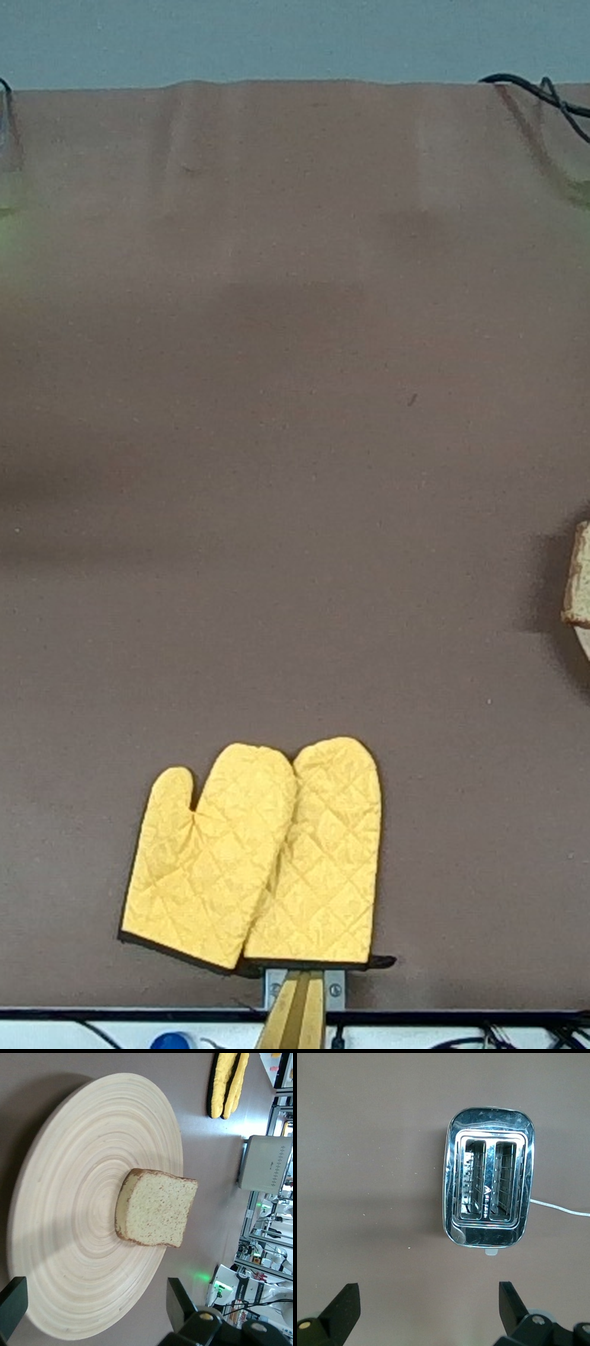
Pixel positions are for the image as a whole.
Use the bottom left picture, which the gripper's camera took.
**Question:** Would you say the bread seen at 155,1209 is left or right of the gripper?
**Answer:** right

**Question:** Would you say the plate seen at 67,1236 is left or right of the gripper?
**Answer:** left

**Question:** Robot, how far forward along the gripper's pointing direction is the bread seen at 155,1209 from your fingertips? (in cm)
**Answer:** 17.6

**Question:** How far must the end effector move forward until its tips are level with the plate seen at 67,1236? (in cm)
**Answer:** 8.2

**Question:** vertical gripper-frame offset to the plate seen at 67,1236? (in cm) Positive means down.
**Answer:** -2.0

